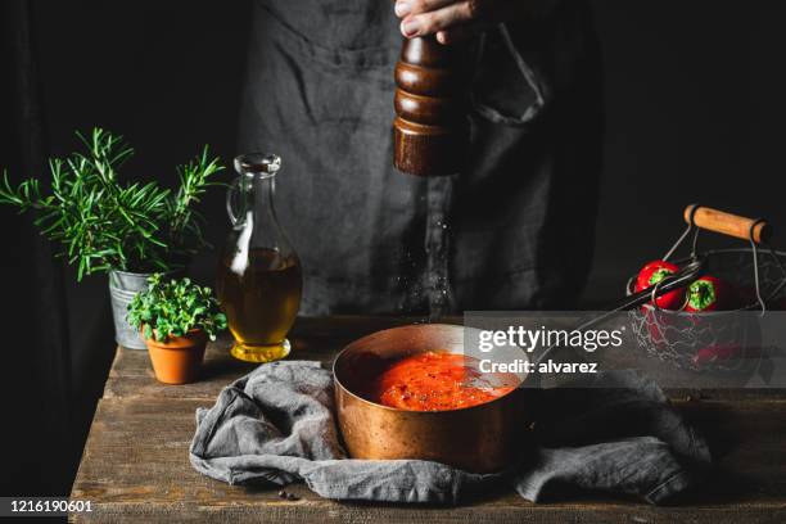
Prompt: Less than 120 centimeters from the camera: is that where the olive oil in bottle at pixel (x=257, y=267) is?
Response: no

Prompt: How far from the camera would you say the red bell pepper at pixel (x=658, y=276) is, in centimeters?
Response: About 169.6 centimeters from the camera.

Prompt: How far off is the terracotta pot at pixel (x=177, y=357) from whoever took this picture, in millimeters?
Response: About 1643 millimeters.

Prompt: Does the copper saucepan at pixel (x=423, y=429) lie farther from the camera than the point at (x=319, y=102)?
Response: no

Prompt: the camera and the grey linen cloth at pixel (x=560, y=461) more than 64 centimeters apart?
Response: yes

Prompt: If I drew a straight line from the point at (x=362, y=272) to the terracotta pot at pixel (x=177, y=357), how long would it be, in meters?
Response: Looks like 0.520 meters.

